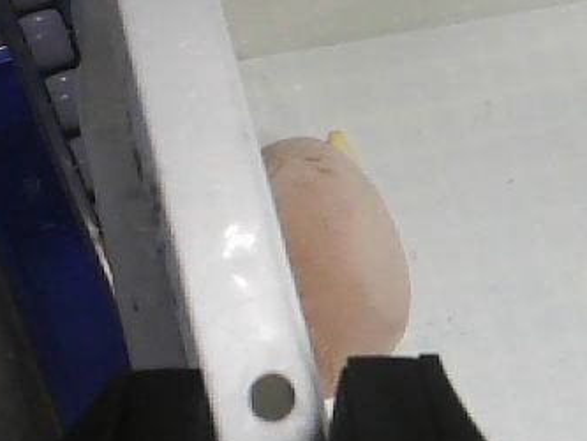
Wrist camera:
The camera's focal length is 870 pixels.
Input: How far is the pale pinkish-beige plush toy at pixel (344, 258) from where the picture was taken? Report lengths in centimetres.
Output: 29.5
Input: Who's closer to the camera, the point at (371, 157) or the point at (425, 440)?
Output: point at (425, 440)
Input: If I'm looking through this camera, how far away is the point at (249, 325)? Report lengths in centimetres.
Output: 11.2
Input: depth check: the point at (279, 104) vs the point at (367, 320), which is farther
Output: point at (279, 104)
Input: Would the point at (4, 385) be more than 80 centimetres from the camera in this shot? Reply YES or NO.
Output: NO.
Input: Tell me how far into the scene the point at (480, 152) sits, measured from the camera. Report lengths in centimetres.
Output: 38.5
